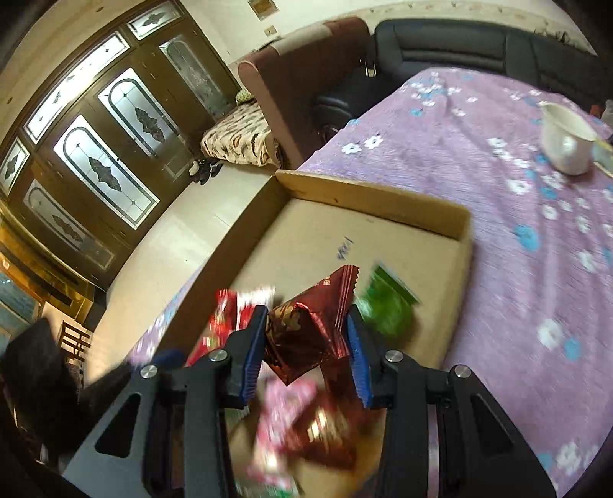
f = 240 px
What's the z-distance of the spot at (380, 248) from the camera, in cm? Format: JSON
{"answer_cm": 19.1}
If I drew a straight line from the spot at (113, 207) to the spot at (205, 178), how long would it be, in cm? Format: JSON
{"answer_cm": 123.5}
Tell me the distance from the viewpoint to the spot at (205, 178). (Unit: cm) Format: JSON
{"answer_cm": 243.1}
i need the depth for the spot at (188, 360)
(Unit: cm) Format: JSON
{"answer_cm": 19.9}
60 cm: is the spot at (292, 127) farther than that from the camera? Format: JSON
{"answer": true}
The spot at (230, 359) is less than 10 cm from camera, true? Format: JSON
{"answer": true}
